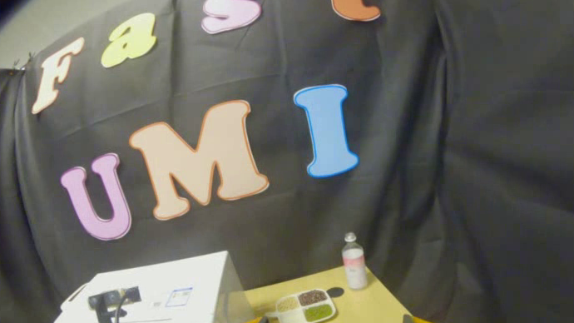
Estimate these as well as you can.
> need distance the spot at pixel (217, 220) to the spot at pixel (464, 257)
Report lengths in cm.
83.3
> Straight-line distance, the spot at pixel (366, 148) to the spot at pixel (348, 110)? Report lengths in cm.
14.3
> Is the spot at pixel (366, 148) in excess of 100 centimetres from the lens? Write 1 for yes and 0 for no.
0
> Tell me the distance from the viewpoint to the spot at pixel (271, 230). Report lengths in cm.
77.4
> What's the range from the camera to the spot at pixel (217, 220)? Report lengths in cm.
75.0
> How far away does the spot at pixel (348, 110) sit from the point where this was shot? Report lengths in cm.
76.9
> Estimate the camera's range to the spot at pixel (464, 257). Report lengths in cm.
70.5
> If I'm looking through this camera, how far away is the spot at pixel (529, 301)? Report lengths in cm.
40.3
